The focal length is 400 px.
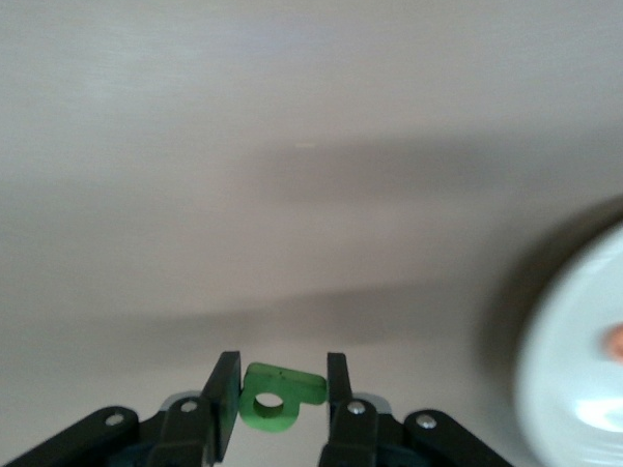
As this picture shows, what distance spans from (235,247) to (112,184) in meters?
0.07

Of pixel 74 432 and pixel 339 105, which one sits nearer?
pixel 74 432

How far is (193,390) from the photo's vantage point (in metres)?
0.24

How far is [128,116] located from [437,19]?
156 mm

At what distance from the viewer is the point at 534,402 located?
0.23m

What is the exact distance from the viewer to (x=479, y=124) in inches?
7.87

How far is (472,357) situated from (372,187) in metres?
0.12

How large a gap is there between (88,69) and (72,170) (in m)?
0.05

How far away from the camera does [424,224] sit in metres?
0.21

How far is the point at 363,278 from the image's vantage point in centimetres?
22.3

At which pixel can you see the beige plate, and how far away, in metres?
[588,374], 0.238 metres

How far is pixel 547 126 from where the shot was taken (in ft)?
0.66

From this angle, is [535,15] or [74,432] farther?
[535,15]

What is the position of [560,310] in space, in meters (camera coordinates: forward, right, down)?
(0.214, 0.133, 0.041)

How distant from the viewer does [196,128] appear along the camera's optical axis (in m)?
0.20

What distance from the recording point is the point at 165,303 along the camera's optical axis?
22.7 centimetres

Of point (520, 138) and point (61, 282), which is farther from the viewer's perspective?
point (61, 282)

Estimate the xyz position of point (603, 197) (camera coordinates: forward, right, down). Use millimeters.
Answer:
(211, 155, -19)
